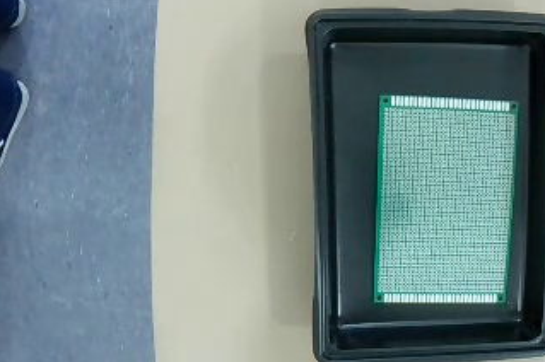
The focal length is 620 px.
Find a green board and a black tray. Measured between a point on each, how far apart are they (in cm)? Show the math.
Green board: at (446, 154), depth ≈ 34.2 cm
Black tray: at (368, 53), depth ≈ 32.7 cm
Gap across the image ≈ 7.0 cm
Depth gap = 34.2 − 32.7 = 1.5 cm
Distance = √(gap across the image² + depth gap²) = √(7.0² + 1.5²) = 7.2 cm
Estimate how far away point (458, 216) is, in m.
0.350
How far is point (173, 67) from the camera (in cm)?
32.7
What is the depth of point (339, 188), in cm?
34.2
